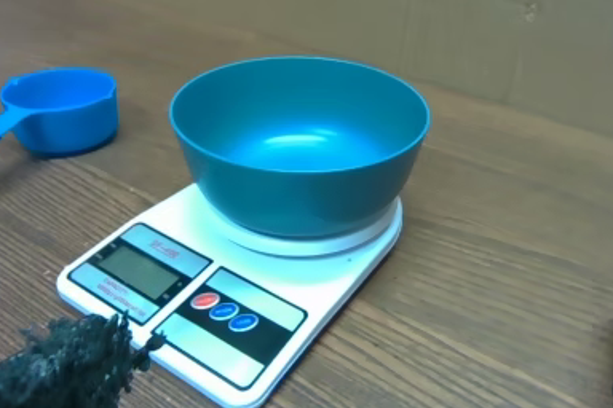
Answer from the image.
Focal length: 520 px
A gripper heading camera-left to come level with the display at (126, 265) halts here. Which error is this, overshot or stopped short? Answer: stopped short
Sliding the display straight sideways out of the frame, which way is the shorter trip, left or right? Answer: left
